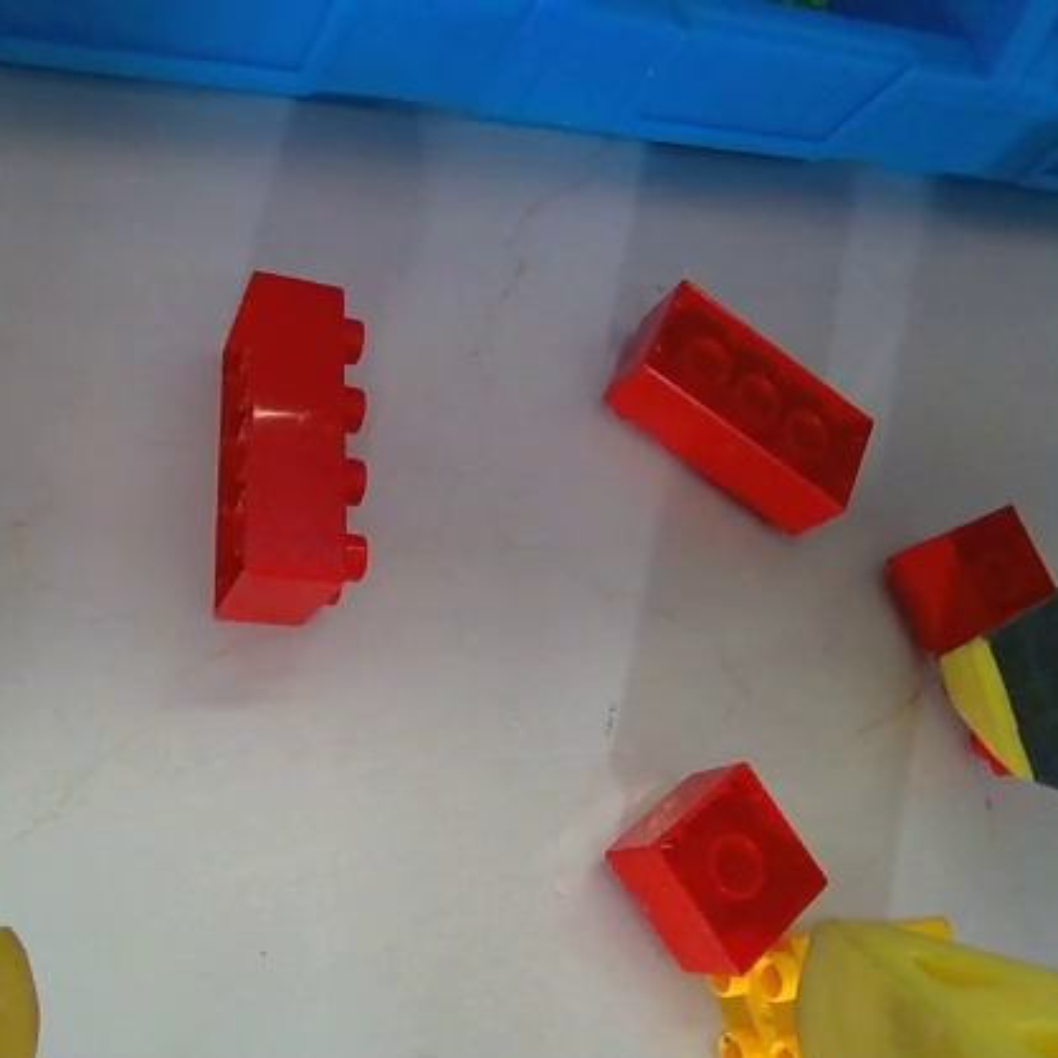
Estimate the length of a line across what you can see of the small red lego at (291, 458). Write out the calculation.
Actual size ≈ 6.8 cm
Edges: (291, 279), (291, 623)
Size in the image = 623 − 279 = 344 px
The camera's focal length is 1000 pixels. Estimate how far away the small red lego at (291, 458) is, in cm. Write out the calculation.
Distance from the camera = focal length × actual size / size in the image = 1000 × 6.8 / 344 = 19.8 cm
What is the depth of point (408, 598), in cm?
22.0
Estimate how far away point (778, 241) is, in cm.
29.9
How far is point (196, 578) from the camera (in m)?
0.204
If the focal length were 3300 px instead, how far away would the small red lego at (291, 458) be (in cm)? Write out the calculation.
Distance from the camera = focal length × actual size / size in the image = 3300 × 6.8 / 344 = 65.2 cm
